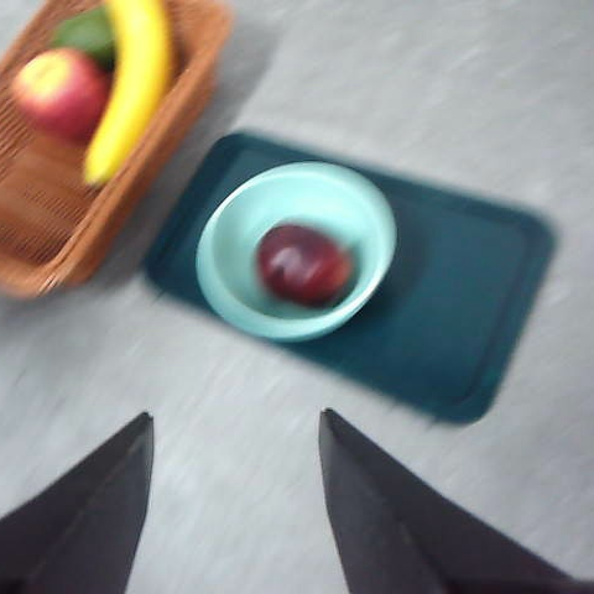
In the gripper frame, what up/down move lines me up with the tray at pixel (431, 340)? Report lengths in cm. The gripper's vertical error to the tray at pixel (431, 340), expressed in its own frame, is 8.7 centimeters down.
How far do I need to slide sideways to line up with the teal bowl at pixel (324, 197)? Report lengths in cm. Looks like 6.3 centimeters to the right.
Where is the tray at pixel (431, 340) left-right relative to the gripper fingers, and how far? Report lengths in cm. 12.8 centimeters to the right or so.
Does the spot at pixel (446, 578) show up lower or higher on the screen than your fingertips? The spot at pixel (446, 578) is lower in the shot.
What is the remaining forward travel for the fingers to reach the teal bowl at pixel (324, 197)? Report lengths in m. 0.280 meters ahead.
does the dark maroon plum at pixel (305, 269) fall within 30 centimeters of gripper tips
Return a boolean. true
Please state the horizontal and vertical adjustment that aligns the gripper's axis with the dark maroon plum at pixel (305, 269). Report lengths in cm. You'd move 4.4 centimeters to the right and 3.9 centimeters down.
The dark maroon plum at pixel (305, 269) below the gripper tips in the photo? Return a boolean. False.
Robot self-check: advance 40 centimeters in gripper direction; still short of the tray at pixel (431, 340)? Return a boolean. false
